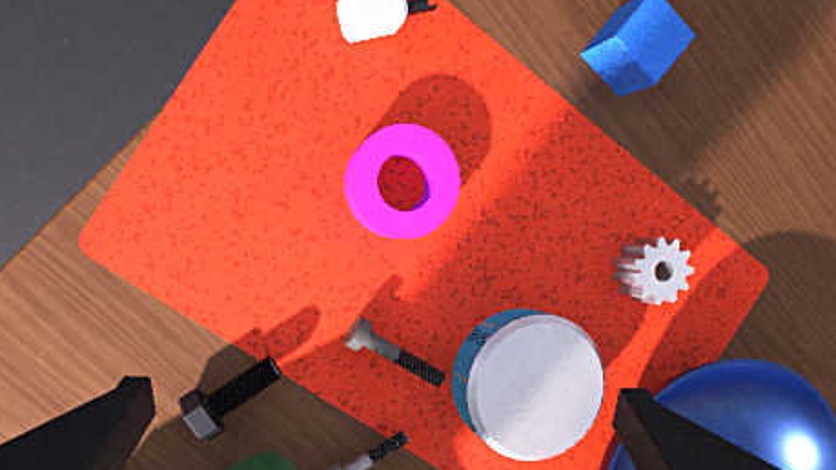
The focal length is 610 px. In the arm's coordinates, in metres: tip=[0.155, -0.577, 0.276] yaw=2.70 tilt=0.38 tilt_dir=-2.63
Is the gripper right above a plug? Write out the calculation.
Plug: pixel (377, 6)
Where the gripper would land: (295, 290)
Gap right in the image ~ 0.039 m
Gap up in the image ~ 0.145 m
Image right, in the arm's axes = (cos(yaw), sin(yaw)) = (cos(2.70), sin(2.70)) = (-0.904, 0.427)
Image up, in the arm's axes = (-sin(yaw), cos(yaw)) = (-0.427, -0.904)
Move = gap right * image right + gap up * image up = 0.039 * (-0.904, 0.427) + 0.145 * (-0.427, -0.904) = (-0.097, -0.114) m
New position = tip + move = (0.155, -0.577) + (-0.097, -0.114) = (0.058, -0.691) m
Length of the move = sqrt((-0.097)**2 + (-0.114)**2) = 0.150 m
Lined up (within 0.02 m)? 0.150 >= 0.02, so no
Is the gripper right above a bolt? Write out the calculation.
Bolt: pixel (390, 352)
Where the gripper would land: (295, 290)
Gap right in the image ~ 0.052 m
Gap up in the image ~ -0.034 m
Image right, in the arm's axes = (cos(yaw), sin(yaw)) = (cos(2.70), sin(2.70)) = (-0.904, 0.427)
Image up, in the arm's axes = (-sin(yaw), cos(yaw)) = (-0.427, -0.904)
Move = gap right * image right + gap up * image up = 0.052 * (-0.904, 0.427) + (-0.034) * (-0.427, -0.904) = (-0.032, 0.053) m
New position = tip + move = (0.155, -0.577) + (-0.032, 0.053) = (0.123, -0.524) m
Length of the move = sqrt((-0.032)**2 + 0.053**2) = 0.062 m
Lined up (within 0.02 m)? 0.062 >= 0.02, so no
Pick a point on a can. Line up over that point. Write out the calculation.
Can: pixel (529, 383)
Where the gripper would land: (295, 290)
Gap right in the image ~ 0.127 m
Gap up in the image ~ -0.049 m
Image right, in the arm's axes = (cos(yaw), sin(yaw)) = (cos(2.70), sin(2.70)) = (-0.904, 0.427)
Image up, in the arm's axes = (-sin(yaw), cos(yaw)) = (-0.427, -0.904)
Move = gap right * image right + gap up * image up = 0.127 * (-0.904, 0.427) + (-0.049) * (-0.427, -0.904) = (-0.094, 0.099) m
New position = tip + move = (0.155, -0.577) + (-0.094, 0.099) = (0.061, -0.478) m
Length of the move = sqrt((-0.094)**2 + 0.099**2) = 0.137 m
Already lined up (within 0.02 m)? 0.137 >= 0.02, so no
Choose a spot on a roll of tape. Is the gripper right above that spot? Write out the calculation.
Roll of tape: pixel (430, 166)
Where the gripper would land: (295, 290)
Gap right in the image ~ 0.071 m
Gap up in the image ~ 0.069 m
Image right, in the arm's axes = (cos(yaw), sin(yaw)) = (cos(2.70), sin(2.70)) = (-0.904, 0.427)
Image up, in the arm's axes = (-sin(yaw), cos(yaw)) = (-0.427, -0.904)
Move = gap right * image right + gap up * image up = 0.071 * (-0.904, 0.427) + 0.069 * (-0.427, -0.904) = (-0.094, -0.032) m
New position = tip + move = (0.155, -0.577) + (-0.094, -0.032) = (0.061, -0.609) m
Length of the move = sqrt((-0.094)**2 + (-0.032)**2) = 0.099 m
Lined up (within 0.02 m)? 0.099 >= 0.02, so no
